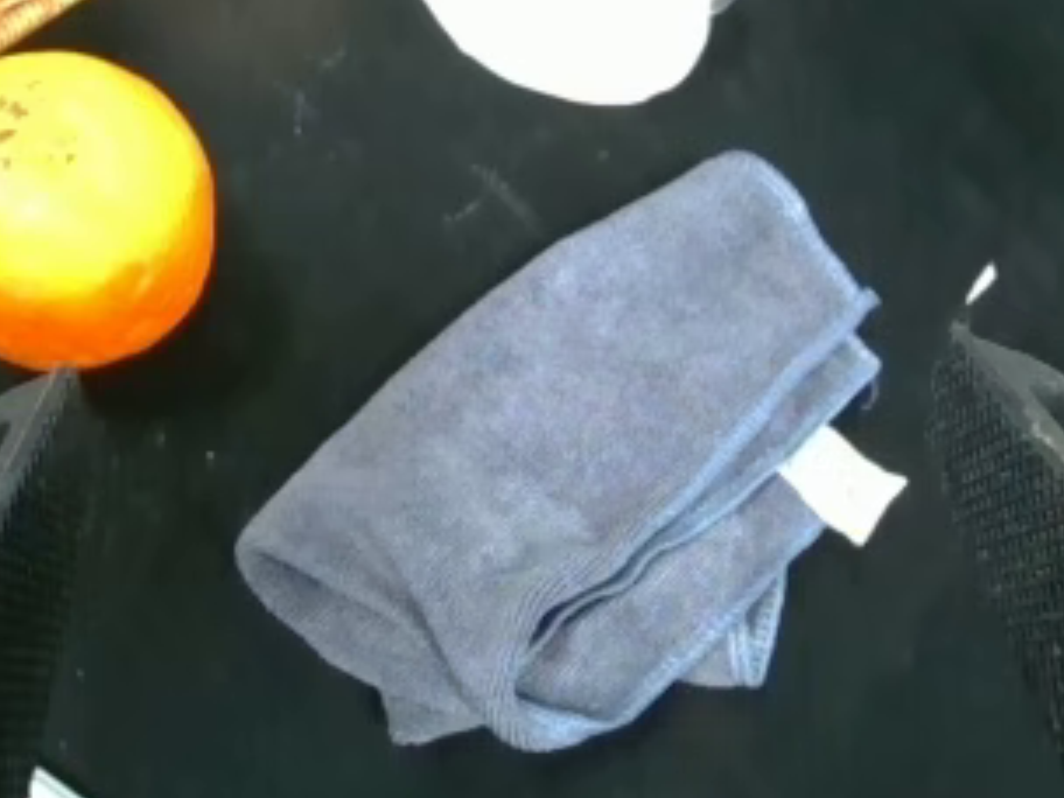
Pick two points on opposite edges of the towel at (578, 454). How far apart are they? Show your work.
Actual size ≈ 12.0 cm
Opposite edges: (458, 317), (765, 667)
Apparent size = √((765 - 458)² + (667 - 317)²) = 466 px
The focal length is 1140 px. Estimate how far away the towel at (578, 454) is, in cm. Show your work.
Depth = focal length × actual size / apparent size = 1140 × 12.0 / 466 = 29.4 cm
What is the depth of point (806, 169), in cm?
37.1
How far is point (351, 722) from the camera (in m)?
0.271
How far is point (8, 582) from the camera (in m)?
0.096
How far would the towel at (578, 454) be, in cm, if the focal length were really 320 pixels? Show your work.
Depth = focal length × actual size / apparent size = 320 × 12.0 / 466 = 8.2 cm
